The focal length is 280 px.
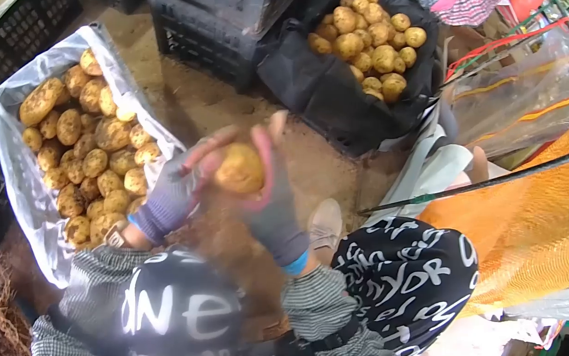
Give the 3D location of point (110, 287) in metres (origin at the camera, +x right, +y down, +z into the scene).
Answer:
(-0.189, 0.126, 0.255)

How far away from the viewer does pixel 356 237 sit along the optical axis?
54.5 centimetres

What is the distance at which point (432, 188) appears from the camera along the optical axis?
64.2 cm

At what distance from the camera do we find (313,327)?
338mm

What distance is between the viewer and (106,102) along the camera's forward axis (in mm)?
539

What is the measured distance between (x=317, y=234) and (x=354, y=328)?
39.9 centimetres

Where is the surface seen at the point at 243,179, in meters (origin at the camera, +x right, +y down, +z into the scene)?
(-0.047, 0.002, 0.327)

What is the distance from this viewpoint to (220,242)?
0.722m

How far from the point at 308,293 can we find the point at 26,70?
29.26 inches

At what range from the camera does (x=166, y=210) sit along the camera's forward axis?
0.305m

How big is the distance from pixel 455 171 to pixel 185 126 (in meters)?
0.768

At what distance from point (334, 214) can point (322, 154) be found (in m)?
0.196

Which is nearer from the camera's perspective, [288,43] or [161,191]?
[161,191]

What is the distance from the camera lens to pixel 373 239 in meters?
0.486

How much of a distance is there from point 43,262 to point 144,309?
1.177ft

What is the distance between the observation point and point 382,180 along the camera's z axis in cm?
90.7

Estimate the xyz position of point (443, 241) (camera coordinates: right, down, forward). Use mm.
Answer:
(234, 90, 358)

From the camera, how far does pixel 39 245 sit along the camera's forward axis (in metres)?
0.370

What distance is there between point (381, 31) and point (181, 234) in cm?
83.8
